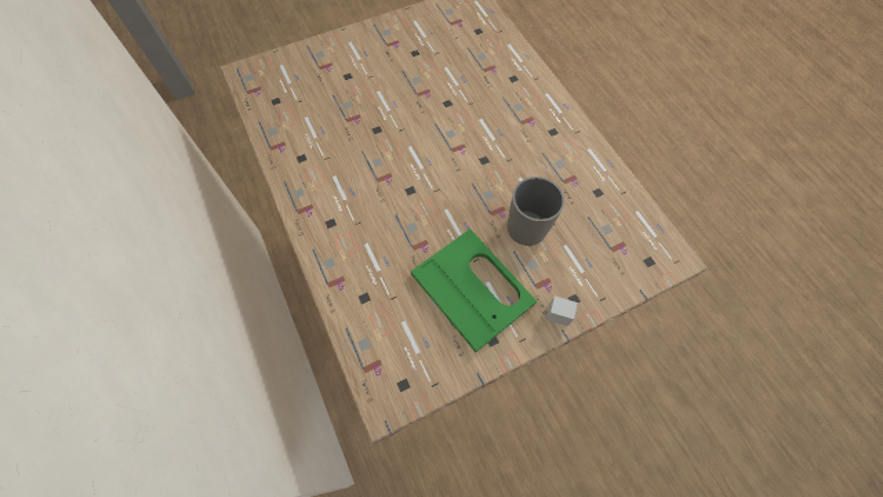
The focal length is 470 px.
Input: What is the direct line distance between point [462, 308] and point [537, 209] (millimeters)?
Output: 221 millimeters
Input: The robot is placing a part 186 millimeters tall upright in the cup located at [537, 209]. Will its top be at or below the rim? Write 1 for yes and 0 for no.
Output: 0
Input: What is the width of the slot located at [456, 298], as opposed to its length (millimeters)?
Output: 26 millimeters
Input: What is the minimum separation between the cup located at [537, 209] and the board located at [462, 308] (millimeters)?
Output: 48 millimeters
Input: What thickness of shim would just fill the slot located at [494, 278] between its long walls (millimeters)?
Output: 39 millimeters
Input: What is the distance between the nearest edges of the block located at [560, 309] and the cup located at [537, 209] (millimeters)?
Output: 102 millimeters
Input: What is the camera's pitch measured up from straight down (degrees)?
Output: 25°
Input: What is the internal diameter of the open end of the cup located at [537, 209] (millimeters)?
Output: 73 millimeters
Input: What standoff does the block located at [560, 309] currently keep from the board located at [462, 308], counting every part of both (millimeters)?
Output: 21 millimeters
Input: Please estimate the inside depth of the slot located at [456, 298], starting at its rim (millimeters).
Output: 4 millimeters
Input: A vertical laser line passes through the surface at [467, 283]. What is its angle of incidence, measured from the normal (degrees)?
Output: 1°
